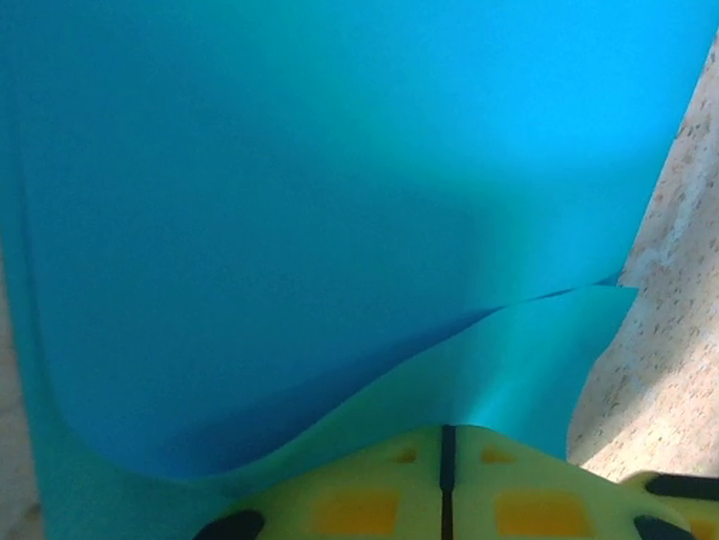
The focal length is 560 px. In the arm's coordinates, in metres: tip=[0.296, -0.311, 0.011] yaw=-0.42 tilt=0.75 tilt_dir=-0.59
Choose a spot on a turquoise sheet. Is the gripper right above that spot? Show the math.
Turquoise sheet: at (302, 143)
Where the gripper would land: (435, 441)
Gap right in the picture ≈ -0.015 m
Gap up in the picture ≈ 0.059 m
Picture right, in the arm's axes = (cos(yaw), sin(yaw)) = (cos(-0.42), sin(-0.42)) = (0.913, -0.408)
Picture up, in the arm's axes = (-sin(yaw), cos(yaw)) = (0.408, 0.913)
Move = gap right × picture right + gap up × picture up = -0.015 × (0.913, -0.408) + 0.059 × (0.408, 0.913) = (0.010, 0.060) m
Goal = tip + move = (0.296, -0.311) + (0.010, 0.060) = (0.306, -0.251) m
Distance to move = √(0.010² + 0.060²) = 0.061 m
Lined up (within 0.02 m)? 0.061 ≥ 0.02, so no
